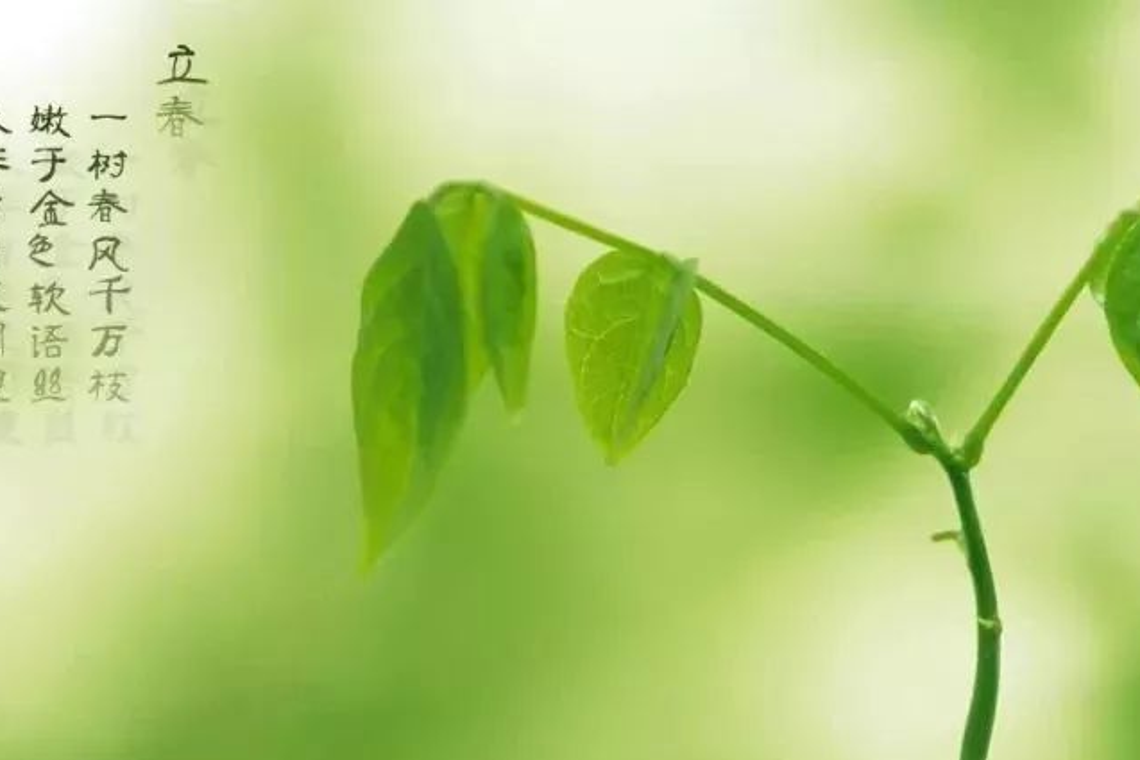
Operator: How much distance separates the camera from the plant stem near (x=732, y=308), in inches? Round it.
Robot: Roughly 9in
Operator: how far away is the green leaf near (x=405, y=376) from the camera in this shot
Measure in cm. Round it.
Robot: Roughly 21cm
